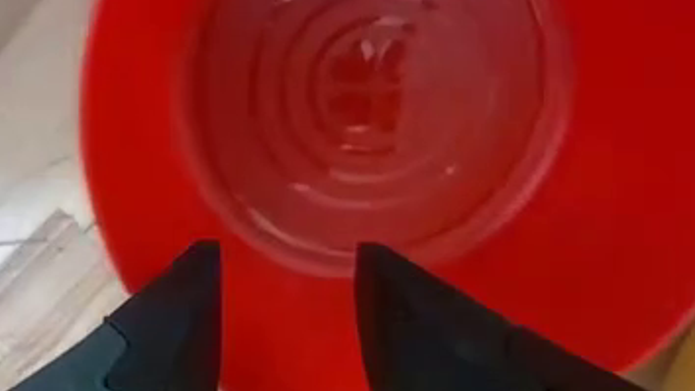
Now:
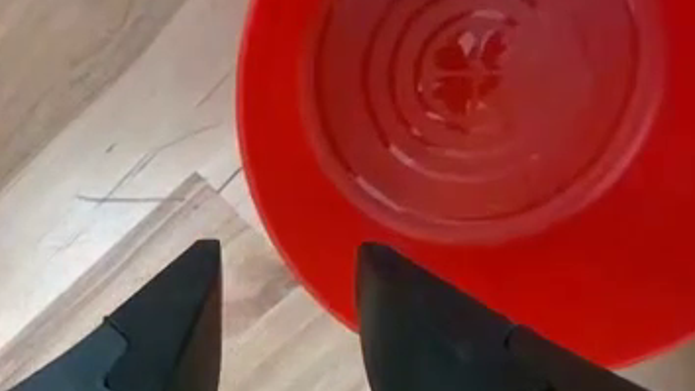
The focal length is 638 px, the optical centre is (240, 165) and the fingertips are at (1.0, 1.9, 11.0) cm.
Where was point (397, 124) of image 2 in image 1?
[291, 146]
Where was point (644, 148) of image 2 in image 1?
[558, 162]
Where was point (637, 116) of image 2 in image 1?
[547, 128]
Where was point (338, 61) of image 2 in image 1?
[218, 76]
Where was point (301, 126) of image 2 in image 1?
[178, 152]
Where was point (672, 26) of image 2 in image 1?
[573, 34]
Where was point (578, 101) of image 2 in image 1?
[479, 116]
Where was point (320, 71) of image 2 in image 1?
[198, 87]
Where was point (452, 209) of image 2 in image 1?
[355, 239]
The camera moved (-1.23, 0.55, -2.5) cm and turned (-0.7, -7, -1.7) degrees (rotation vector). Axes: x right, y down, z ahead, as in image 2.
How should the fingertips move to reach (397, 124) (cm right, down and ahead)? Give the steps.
Match in image 1: (291, 146)
Lens distortion: small
Without the rotation = (291, 146) rotated by (0.7, 7, 1.7) degrees = (371, 141)
Disparity in x = 371 - 397 = -26 px
Pixels from centre = 371 - 240 = 131 px
Depth = (focal length · move right - pixels from centre · move ahead) / disparity = (638 · (-1.23) - 131 · (-2.5)) / (-26) = (-784.74 - (-327.5)) / (-26) = -457.24 / (-26) = 17.6 cm
Right of the camera = (x - centre x) · depth / focal length = (397 - 240) · 17.6 / 638 = 4.3 cm
Down from the camera = (y - centre y) · depth / focal length = (124 - 165) · 17.6 / 638 = -1.1 cm
Offset = (right, down, depth) - fingertips = (4.3, -1.1, 17.6) - (1.0, 1.9, 11.0) = (3.3, -3.0, 6.6) cm
Between the fingers? no
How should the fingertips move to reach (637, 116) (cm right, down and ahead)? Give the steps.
Match in image 1: (547, 128)
Lens distortion: small, but there's too little parallax to triangulate reliably
Depth ≈ 16.8 cm
Right of the camera = (x - centre x) · depth / focal length = (637 - 240) · 16.8 / 638 = 10.5 cm
Down from the camera = (y - centre y) · depth / focal length = (116 - 165) · 16.8 / 638 = -1.3 cm
Offset = (right, down, depth) - fingertips = (10.5, -1.3, 16.8) - (1.0, 1.9, 11.0) = (9.5, -3.2, 5.8) cm
Between the fingers? no
